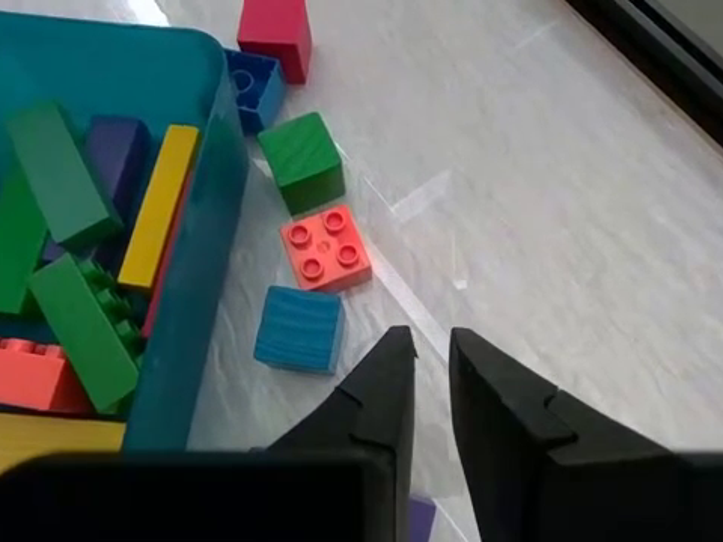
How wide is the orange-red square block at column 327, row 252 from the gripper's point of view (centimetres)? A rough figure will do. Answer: 3 centimetres
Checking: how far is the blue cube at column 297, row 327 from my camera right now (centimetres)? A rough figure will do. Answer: 19 centimetres
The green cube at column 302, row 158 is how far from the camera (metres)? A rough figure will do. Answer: 0.22 metres
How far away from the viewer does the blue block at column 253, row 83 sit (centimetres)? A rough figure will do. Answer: 23 centimetres
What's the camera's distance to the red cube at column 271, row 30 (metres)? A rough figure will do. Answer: 0.24 metres
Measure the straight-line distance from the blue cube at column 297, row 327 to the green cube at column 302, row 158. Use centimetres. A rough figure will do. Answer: 8 centimetres
